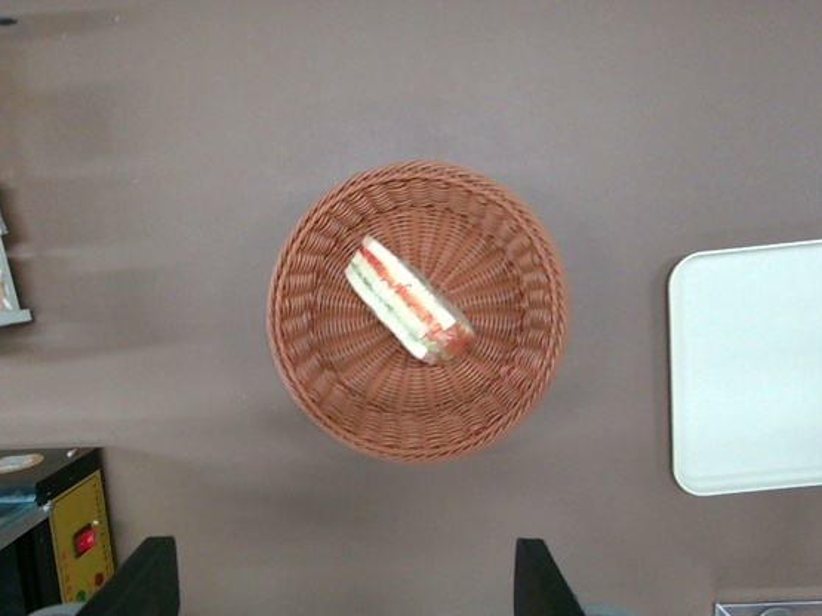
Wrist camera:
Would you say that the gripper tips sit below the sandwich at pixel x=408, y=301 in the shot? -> Yes.
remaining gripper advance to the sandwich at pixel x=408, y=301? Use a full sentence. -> The axial distance from the jaws to the sandwich at pixel x=408, y=301 is 14.1 in.
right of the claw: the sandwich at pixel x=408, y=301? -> Yes
